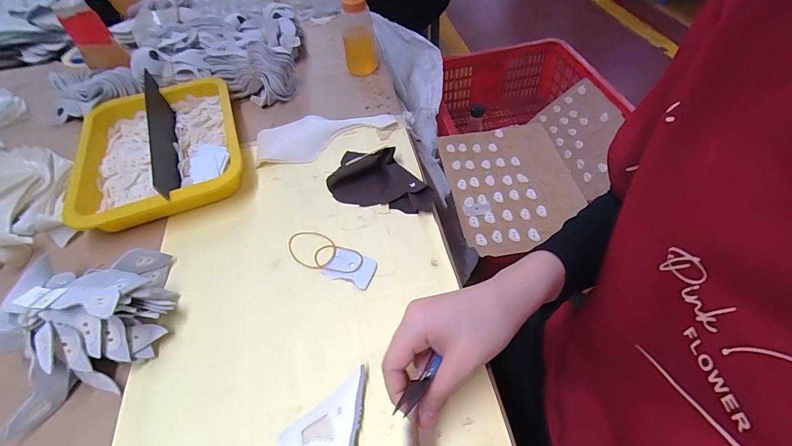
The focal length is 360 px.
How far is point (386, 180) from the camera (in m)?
0.43
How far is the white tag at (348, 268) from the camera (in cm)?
38.3
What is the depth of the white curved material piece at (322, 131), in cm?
51.9
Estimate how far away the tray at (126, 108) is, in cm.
49.5
